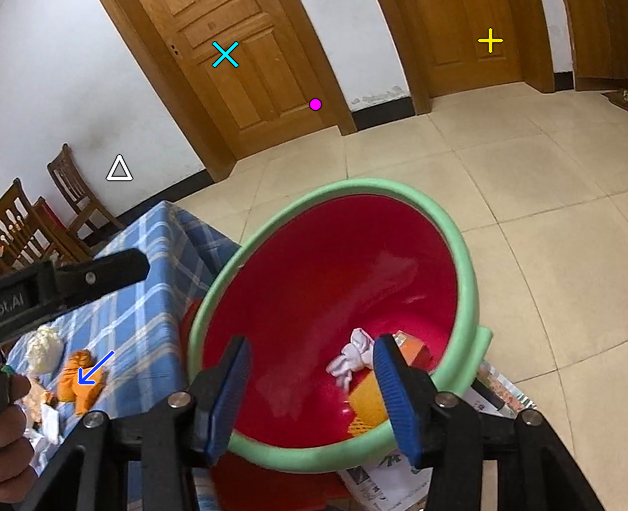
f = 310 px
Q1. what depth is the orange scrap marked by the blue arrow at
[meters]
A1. 0.20m.

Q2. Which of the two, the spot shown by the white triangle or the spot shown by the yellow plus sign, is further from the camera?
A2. The spot shown by the white triangle.

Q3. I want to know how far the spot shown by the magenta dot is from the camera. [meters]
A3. 1.74m.

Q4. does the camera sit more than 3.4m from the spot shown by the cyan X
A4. No.

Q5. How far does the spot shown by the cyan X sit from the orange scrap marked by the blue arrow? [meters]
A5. 1.91m.

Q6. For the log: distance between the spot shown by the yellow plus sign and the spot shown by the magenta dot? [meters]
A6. 1.23m.

